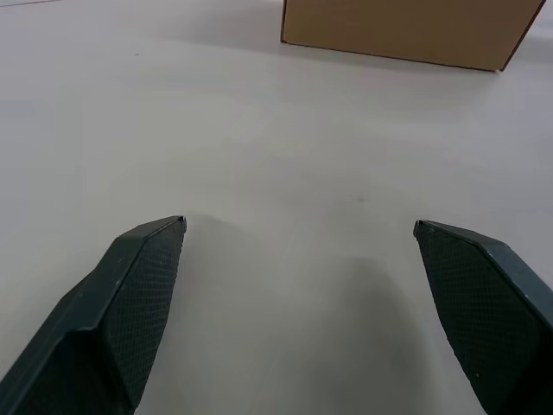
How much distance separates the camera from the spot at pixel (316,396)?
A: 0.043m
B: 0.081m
B
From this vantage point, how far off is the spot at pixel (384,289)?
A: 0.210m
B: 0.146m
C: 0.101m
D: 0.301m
C
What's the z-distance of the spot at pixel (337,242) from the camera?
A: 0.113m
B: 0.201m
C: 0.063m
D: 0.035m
A
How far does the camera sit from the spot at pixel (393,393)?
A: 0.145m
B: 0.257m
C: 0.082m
C
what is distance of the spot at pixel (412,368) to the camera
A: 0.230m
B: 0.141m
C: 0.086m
C
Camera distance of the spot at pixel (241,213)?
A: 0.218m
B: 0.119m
B
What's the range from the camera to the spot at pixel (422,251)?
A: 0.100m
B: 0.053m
A
